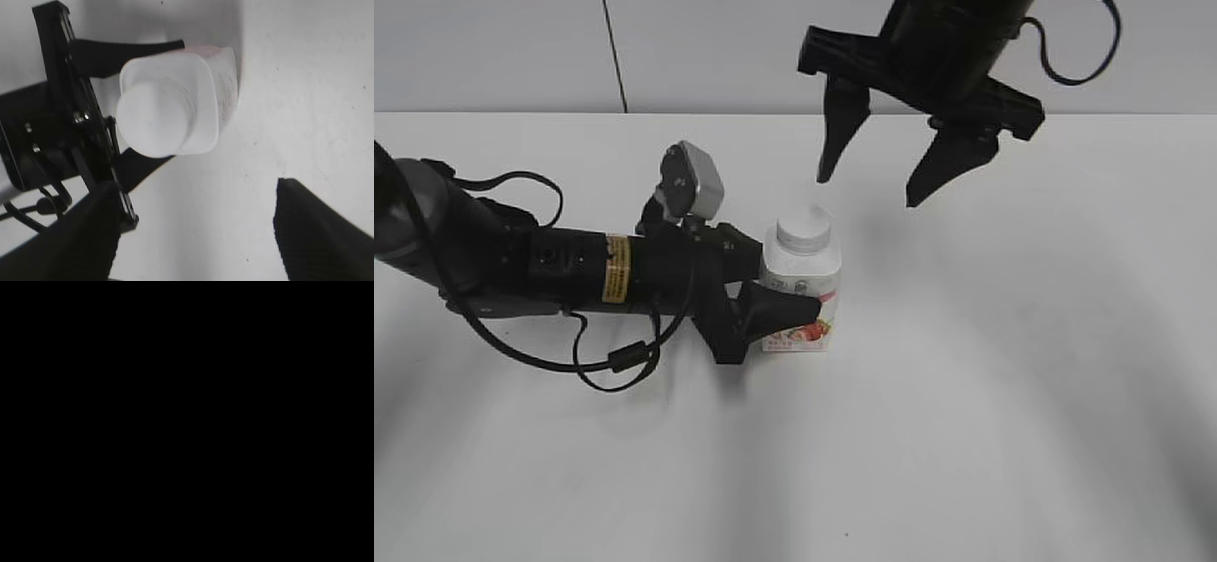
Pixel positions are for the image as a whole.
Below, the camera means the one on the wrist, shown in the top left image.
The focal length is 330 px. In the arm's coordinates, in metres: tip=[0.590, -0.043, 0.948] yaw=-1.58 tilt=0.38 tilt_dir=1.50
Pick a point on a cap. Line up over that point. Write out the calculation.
Cap: pixel (153, 120)
Where the gripper would land: (269, 93)
Error right in the image ≈ -0.037 m
Error up in the image ≈ 0.015 m, after correcting for the viewing angle (in raw pixels, the point is below the landing spot)
Image right, in the arm's axes = (cos(yaw), sin(yaw)) = (cos(-1.58), sin(-1.58)) = (-0.009, -1.000)
Image up, in the arm's axes = (-sin(yaw), cos(yaw)) = (1.000, -0.009)
Move = error right · image right + error up · image up = -0.037 · (-0.009, -1.000) + 0.015 · (1.000, -0.009) = (0.015, 0.037) m
Goal = tip + move = (0.590, -0.043) + (0.015, 0.037) = (0.605, -0.006) m
Length of the move = √(0.015² + 0.037²) = 0.040 m
Already lined up (within 0.02 m)? 0.040 ≥ 0.02, so no
